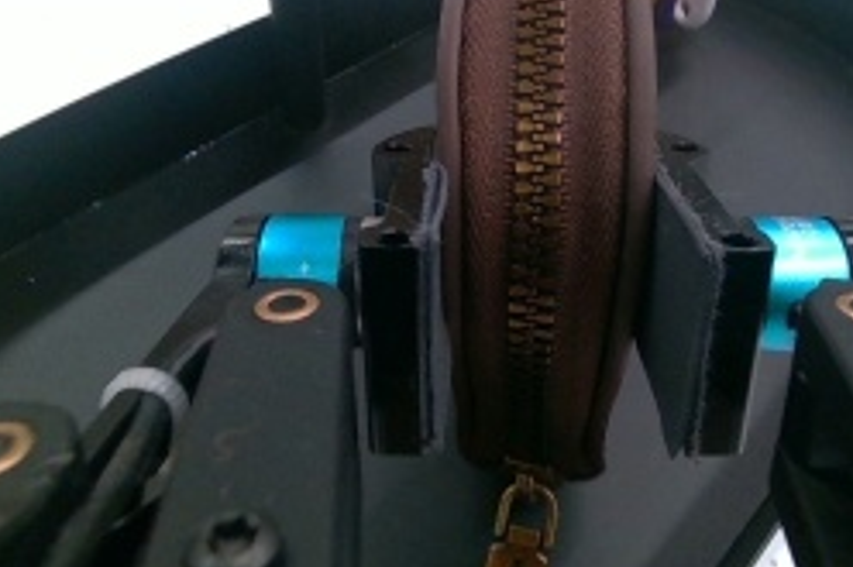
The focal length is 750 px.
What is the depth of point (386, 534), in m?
0.14
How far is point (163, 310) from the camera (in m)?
0.17
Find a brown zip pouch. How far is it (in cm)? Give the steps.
Location: (545, 39)
Edges: (441, 163), (651, 163)
Size in pixels = 651 - 441 = 210 px
Real size ≈ 2.6 cm
Depth = focal length * real size / size in pixels = 750 * 2.6 / 210 = 9.3 cm
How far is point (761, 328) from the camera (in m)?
0.08
